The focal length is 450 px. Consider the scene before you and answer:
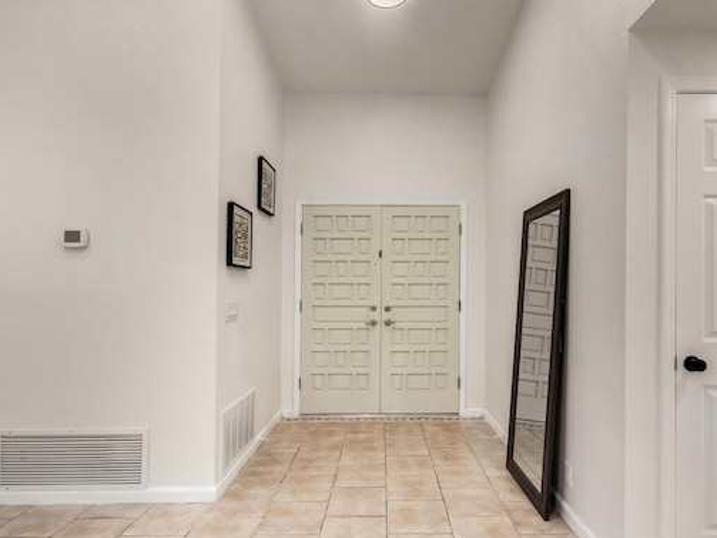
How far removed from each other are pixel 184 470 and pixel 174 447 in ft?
0.48

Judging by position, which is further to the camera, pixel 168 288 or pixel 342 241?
pixel 342 241

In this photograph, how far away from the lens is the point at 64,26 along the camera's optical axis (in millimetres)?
2768

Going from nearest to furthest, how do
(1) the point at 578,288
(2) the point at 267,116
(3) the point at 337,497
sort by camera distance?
(1) the point at 578,288 < (3) the point at 337,497 < (2) the point at 267,116

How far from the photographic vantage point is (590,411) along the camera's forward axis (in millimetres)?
2057

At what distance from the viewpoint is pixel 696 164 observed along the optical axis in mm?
1815

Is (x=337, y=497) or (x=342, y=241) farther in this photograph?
(x=342, y=241)

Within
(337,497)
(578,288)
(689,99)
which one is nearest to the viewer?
(689,99)

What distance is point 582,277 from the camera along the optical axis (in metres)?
2.21

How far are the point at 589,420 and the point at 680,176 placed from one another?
1164mm

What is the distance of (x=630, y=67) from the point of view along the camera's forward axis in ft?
5.94

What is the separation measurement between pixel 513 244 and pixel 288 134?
8.30ft

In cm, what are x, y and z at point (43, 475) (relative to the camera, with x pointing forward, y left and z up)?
(266, 180, -119)

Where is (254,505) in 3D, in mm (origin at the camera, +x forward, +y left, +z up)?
(2576, 589, -1353)

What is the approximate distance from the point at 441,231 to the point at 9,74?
134 inches

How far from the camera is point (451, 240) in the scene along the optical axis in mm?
4476

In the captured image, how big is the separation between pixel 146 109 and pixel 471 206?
2.98 m

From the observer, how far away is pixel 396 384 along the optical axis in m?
4.43

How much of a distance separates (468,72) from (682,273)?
3006 mm

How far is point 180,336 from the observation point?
268 centimetres

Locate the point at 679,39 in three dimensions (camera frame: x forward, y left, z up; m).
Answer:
(1.82, -1.33, 0.95)

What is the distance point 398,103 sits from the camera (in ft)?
15.1

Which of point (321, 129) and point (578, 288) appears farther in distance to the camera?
point (321, 129)
